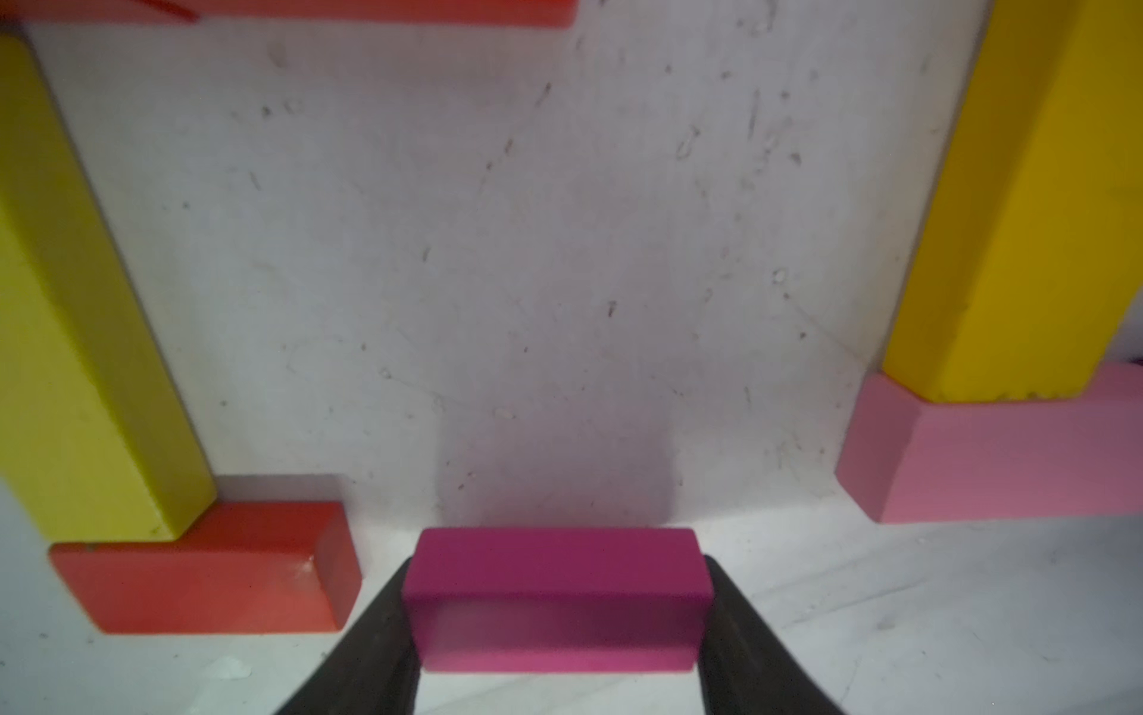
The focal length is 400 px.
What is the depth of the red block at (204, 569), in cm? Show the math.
True span: about 3.0 cm
Endpoints: (204, 513), (206, 634)
Apparent span = sqrt((206 - 204)^2 + (634 - 513)^2) = 121 px
Depth = focal length * true span / apparent span = 400 * 3.0 / 121 = 9.9 cm
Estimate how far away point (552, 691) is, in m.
0.138
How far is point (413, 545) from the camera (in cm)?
11.0
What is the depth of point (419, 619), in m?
0.079
